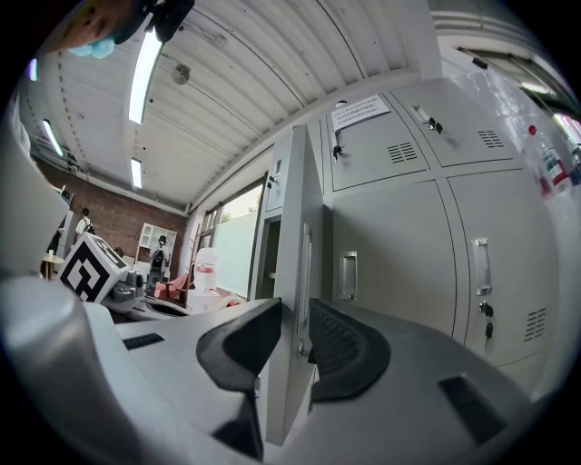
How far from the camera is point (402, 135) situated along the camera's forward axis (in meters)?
0.273

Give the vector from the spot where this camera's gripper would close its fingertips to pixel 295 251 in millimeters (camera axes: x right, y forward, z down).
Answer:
(10, 12, -36)

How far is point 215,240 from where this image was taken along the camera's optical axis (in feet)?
8.956

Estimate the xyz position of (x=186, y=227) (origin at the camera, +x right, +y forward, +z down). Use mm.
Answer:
(-3293, 3668, -132)

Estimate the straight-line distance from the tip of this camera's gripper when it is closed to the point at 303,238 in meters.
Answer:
0.053

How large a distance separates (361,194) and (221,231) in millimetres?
2862

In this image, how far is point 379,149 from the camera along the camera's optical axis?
31.1 centimetres

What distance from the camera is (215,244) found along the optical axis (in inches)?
105.07

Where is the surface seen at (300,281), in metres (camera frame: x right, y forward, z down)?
(0.008, 0.114, 0.043)

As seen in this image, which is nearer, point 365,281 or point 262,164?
point 365,281

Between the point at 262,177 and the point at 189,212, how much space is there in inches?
124.83

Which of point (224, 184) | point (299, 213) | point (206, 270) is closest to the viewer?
point (299, 213)

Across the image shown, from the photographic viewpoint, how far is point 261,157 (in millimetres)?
1713

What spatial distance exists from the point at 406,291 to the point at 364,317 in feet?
0.772

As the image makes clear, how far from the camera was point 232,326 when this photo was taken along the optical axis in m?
0.060

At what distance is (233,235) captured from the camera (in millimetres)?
2253

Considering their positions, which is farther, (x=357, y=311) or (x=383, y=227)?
(x=383, y=227)

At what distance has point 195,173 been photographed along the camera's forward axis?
235.7cm

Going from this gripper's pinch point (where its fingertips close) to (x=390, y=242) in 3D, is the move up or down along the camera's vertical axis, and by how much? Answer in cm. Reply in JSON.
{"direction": "up", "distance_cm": 3.0}

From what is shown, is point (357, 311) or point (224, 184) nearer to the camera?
point (357, 311)

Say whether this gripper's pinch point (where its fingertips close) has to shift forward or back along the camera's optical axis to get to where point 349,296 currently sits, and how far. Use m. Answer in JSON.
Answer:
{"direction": "forward", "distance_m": 0.165}

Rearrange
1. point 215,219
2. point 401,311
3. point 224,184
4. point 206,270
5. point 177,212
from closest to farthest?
point 401,311 → point 206,270 → point 224,184 → point 215,219 → point 177,212

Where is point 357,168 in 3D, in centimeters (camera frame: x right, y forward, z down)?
(18.4, 34.5, -17.8)

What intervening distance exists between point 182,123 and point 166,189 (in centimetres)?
238.4

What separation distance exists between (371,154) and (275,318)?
1.432 ft

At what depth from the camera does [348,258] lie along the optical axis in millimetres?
298
